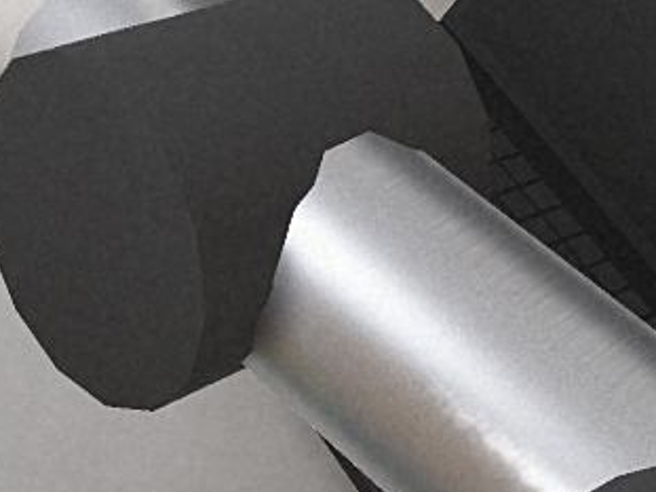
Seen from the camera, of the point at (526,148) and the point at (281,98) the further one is the point at (526,148).
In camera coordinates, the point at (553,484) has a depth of 40.1 centimeters.
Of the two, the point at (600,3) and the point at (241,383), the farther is the point at (600,3).
